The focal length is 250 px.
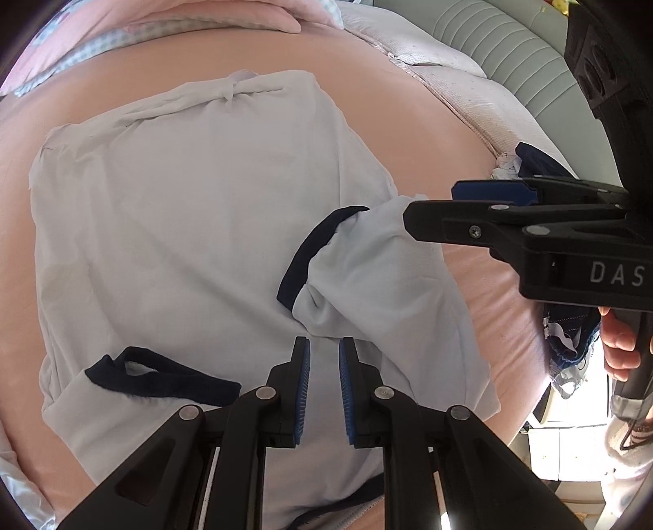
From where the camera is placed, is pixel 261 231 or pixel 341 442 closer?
pixel 341 442

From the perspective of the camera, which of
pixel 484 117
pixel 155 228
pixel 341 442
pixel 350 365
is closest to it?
pixel 350 365

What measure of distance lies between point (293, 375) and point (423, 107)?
1.539 ft

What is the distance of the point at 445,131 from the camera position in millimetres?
332

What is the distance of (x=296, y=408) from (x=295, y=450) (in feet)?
0.207

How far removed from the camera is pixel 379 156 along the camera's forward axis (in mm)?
241

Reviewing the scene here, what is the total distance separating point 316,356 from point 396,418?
0.088 m

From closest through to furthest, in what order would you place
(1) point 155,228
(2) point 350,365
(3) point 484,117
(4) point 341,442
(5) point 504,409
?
(2) point 350,365 < (4) point 341,442 < (1) point 155,228 < (5) point 504,409 < (3) point 484,117

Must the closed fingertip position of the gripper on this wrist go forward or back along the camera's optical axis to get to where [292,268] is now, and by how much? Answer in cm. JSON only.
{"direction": "forward", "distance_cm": 3.4}

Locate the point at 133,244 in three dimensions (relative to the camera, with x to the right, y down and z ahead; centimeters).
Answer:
(-13.3, -2.3, 13.8)

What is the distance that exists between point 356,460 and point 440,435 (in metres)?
0.079

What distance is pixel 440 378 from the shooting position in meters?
0.125

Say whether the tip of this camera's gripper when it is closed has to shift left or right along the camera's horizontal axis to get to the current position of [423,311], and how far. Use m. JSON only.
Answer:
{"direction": "right", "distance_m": 0.059}

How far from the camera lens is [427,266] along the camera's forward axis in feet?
0.488

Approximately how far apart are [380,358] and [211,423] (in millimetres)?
101

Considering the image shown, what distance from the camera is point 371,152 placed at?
0.241 metres

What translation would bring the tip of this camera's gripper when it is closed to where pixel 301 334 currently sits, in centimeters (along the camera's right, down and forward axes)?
(-1.3, 0.0, 2.1)

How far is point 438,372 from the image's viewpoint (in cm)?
12.7

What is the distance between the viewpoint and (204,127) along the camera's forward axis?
18.8cm

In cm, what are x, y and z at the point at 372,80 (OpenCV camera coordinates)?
(8.5, -34.4, 33.1)

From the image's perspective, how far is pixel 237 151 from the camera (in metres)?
0.188

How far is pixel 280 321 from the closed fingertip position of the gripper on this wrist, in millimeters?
34

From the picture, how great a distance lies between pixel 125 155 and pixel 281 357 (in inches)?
8.90

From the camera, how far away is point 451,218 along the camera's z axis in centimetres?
9.1

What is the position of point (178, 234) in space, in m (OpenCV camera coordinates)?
(-0.100, -0.030, 0.151)

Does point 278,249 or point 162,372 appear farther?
point 278,249

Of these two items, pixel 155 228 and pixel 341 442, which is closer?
pixel 341 442
